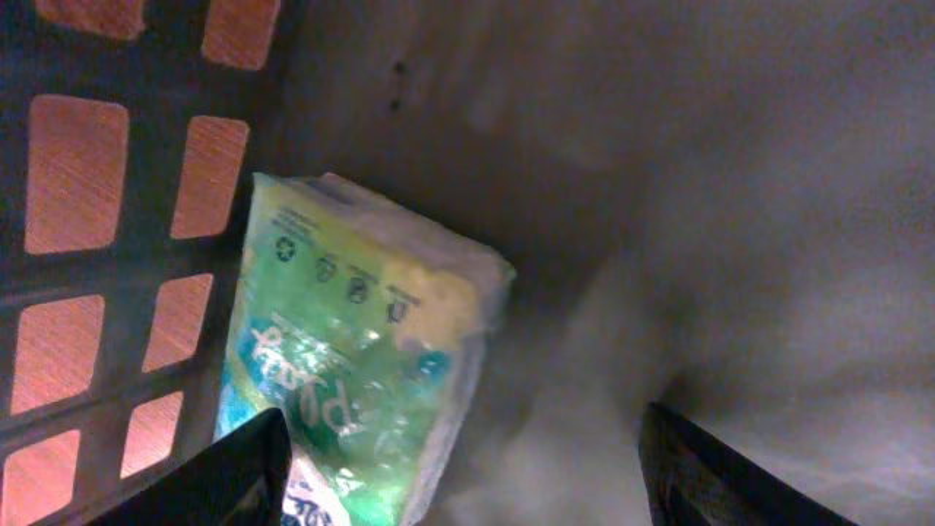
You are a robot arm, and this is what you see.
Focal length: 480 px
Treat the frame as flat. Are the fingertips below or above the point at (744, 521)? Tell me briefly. The fingertips appear above the point at (744, 521) in the frame.
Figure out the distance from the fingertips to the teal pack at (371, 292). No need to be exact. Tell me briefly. The straight-line distance between the gripper tips and the teal pack at (371, 292) is 4 centimeters.
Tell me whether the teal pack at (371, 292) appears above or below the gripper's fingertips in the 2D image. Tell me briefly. The teal pack at (371, 292) appears above the gripper's fingertips in the 2D image.
